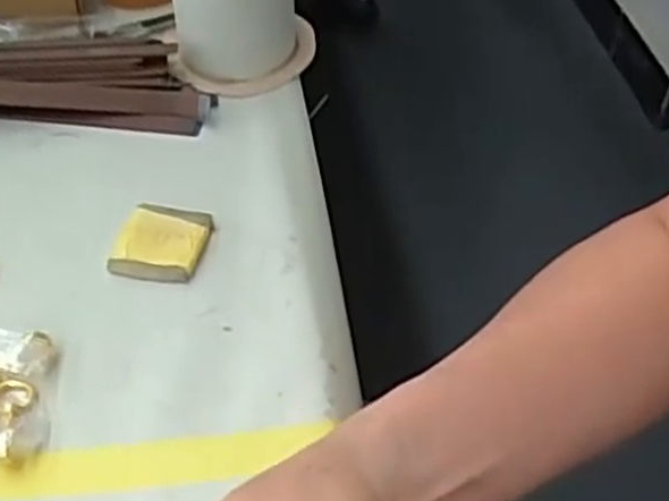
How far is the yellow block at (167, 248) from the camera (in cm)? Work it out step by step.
Endpoints: (116, 236), (204, 250)
Real size ≈ 4.9 cm
Apparent size = √((204 - 116)² + (250 - 236)²) = 89 px
Focal length ≈ 900 px
Depth = focal length · real size / apparent size = 900 · 4.9 / 89 = 49.6 cm
